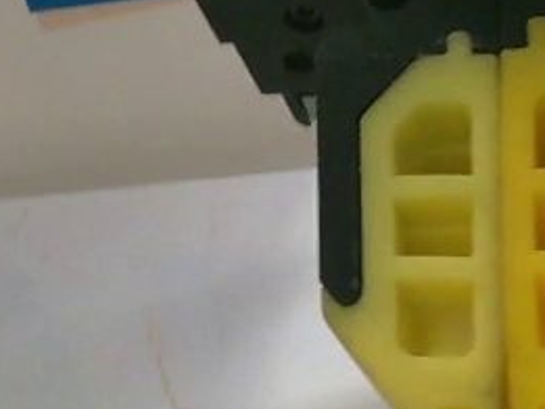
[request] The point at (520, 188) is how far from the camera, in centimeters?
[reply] 10.2 cm or so.
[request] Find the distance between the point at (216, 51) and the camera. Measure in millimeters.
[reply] Estimated at 720 mm.
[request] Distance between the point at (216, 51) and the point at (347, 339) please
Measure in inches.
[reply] That's roughly 24.8 in.
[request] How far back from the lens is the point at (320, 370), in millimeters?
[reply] Maybe 434 mm.
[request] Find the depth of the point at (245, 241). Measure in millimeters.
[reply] Its depth is about 575 mm.
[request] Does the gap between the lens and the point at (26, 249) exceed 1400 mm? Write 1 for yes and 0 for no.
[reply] 0
